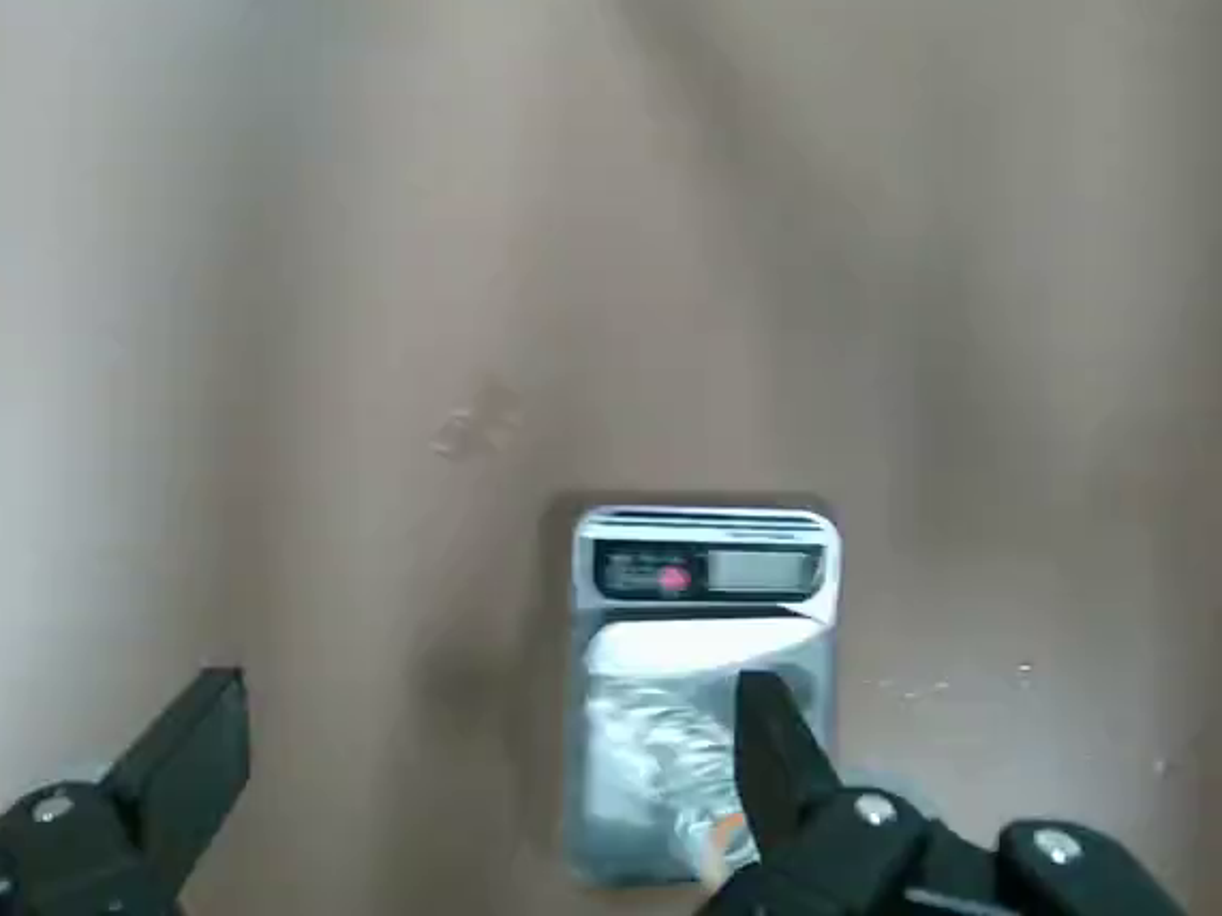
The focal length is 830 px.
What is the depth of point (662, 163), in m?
0.464
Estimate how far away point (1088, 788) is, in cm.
50.7
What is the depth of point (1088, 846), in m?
0.088
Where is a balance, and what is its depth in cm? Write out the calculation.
Position in the image: (705, 615)
Edges: (694, 877), (708, 501)
Apparent size = sqrt((708 - 694)^2 + (877 - 501)^2) = 376 px
Real size: about 20.5 cm
Depth = focal length * real size / apparent size = 830 * 20.5 / 376 = 45.3 cm
